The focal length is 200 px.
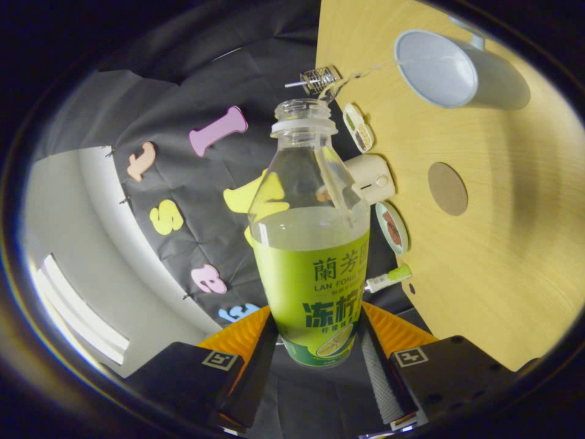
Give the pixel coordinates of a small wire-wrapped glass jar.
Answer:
(320, 79)

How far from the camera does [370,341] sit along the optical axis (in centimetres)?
7.8

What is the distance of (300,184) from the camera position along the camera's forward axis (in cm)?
7.9

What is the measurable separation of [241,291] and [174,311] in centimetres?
80.1

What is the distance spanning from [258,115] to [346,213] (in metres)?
0.802

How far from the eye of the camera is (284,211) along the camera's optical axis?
0.257ft

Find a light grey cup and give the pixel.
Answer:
(440,70)

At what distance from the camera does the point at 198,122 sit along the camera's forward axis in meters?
0.728

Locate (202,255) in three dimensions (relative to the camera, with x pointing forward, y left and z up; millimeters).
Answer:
(1016, 517, -229)

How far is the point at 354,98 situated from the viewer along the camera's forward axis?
48.2 cm

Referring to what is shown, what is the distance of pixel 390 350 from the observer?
6.3cm

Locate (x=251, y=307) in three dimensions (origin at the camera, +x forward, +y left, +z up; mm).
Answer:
(1121, 281, -639)

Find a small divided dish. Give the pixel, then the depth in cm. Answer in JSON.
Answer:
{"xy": [358, 127], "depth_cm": 53.0}

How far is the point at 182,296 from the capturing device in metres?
1.186

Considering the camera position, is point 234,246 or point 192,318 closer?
point 234,246

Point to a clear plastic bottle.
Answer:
[312, 244]

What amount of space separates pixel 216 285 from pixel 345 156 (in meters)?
1.084

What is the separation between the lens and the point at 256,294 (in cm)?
106.6

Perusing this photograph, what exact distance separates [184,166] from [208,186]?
18.8cm

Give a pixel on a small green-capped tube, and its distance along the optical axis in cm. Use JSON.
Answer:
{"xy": [389, 279], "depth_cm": 64.0}

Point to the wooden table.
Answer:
(520, 244)

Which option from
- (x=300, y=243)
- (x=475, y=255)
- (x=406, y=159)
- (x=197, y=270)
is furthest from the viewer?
(x=197, y=270)

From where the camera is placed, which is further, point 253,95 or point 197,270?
point 197,270
